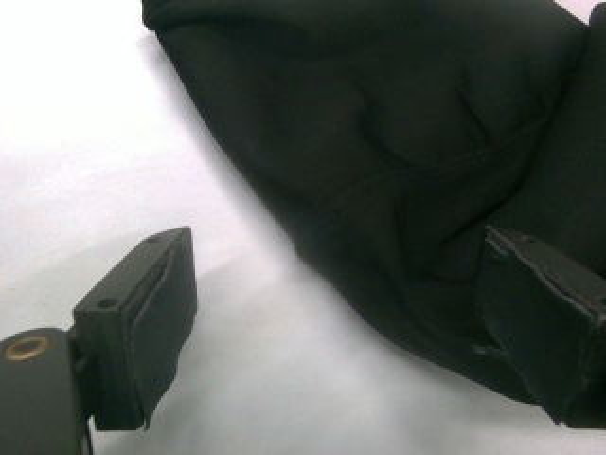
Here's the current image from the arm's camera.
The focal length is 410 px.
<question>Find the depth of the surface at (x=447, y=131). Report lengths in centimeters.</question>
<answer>Somewhere near 15.3 cm.</answer>
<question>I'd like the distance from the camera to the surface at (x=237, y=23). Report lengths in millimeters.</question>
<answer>Estimated at 142 mm.</answer>
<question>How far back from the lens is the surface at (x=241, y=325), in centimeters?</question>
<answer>Depth: 11.0 cm.</answer>
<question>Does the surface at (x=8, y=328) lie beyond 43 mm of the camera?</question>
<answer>yes</answer>
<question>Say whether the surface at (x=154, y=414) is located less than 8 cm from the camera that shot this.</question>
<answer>no</answer>
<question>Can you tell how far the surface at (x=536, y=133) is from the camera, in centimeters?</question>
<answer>The depth is 16.6 cm.</answer>
